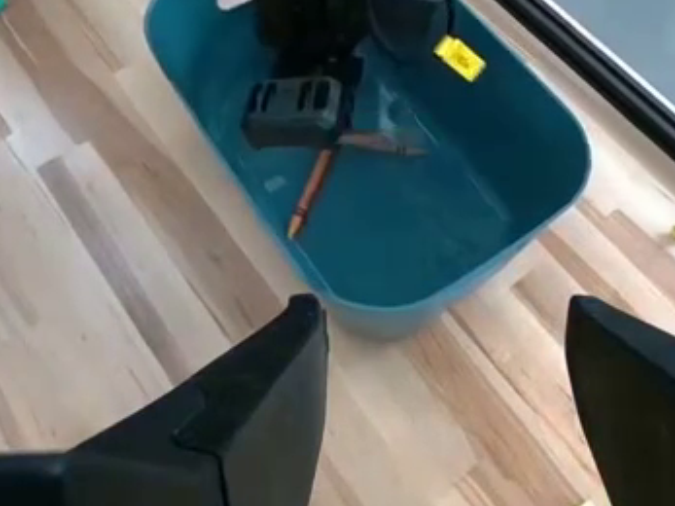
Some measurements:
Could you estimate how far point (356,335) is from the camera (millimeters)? Around 439 millimeters
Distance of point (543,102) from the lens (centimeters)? Around 38.1 centimeters
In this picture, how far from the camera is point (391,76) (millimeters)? Around 513 millimeters
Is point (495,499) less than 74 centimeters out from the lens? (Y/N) Y
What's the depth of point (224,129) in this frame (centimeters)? Around 50.3 centimeters
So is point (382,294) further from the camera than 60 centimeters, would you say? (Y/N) N
